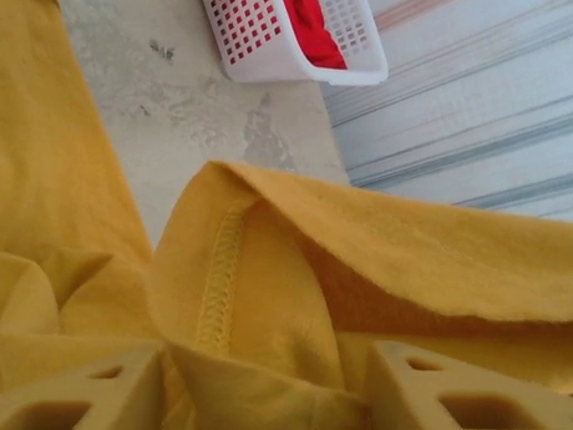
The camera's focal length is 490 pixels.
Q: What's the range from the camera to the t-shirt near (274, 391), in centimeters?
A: 8.1
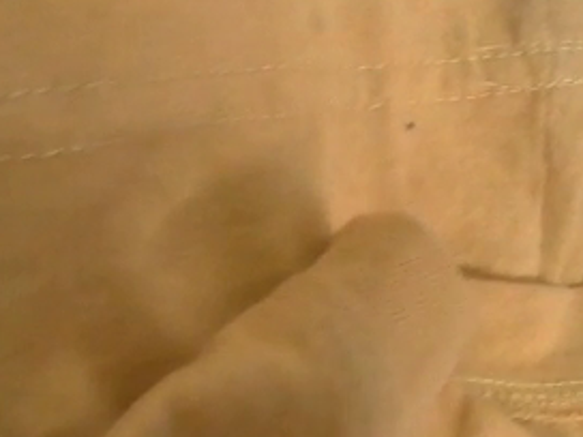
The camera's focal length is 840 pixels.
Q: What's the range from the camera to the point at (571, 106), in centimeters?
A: 15.2
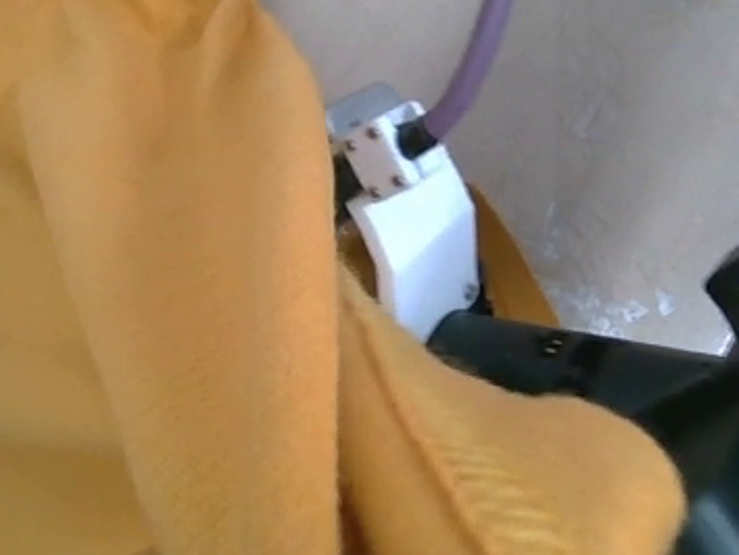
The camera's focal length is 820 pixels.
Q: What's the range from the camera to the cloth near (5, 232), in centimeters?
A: 40.7
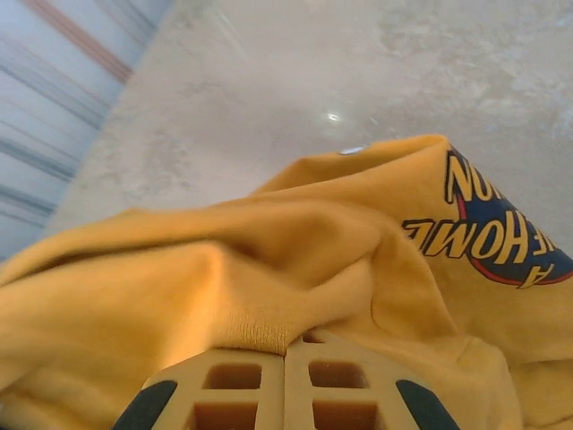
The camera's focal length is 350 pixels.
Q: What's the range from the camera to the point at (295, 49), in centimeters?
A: 45.8
